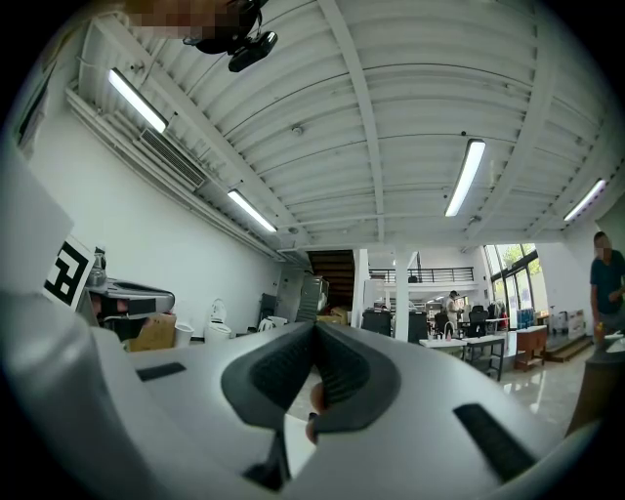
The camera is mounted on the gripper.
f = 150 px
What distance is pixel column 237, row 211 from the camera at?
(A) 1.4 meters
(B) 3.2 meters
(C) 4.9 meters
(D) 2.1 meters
(B) 3.2 meters

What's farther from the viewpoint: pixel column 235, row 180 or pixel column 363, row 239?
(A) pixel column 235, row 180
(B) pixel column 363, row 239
(B) pixel column 363, row 239

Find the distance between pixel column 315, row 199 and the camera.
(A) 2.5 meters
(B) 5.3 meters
(A) 2.5 meters

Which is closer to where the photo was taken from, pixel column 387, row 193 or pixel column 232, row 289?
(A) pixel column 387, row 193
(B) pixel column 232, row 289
(A) pixel column 387, row 193

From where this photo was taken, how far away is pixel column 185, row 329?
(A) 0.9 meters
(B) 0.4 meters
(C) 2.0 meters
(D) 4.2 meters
(C) 2.0 meters

